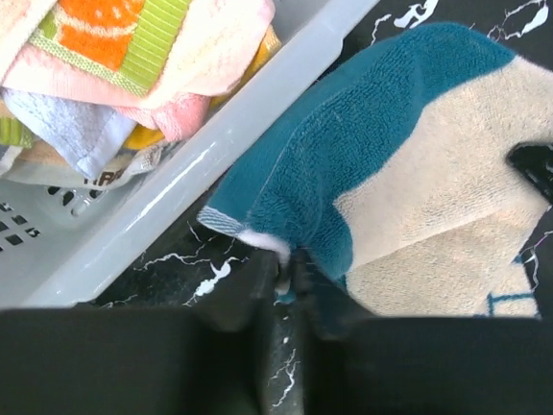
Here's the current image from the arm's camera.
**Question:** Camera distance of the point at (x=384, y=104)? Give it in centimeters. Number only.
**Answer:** 16.1

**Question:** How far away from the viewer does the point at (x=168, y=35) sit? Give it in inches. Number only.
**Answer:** 7.2

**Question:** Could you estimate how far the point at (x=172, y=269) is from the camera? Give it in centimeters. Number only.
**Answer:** 24.6

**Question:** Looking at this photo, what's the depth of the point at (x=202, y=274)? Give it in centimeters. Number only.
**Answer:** 24.7

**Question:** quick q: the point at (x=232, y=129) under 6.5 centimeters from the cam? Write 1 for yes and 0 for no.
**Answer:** 0

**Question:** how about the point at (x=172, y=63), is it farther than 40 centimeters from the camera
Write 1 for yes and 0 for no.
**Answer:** 0

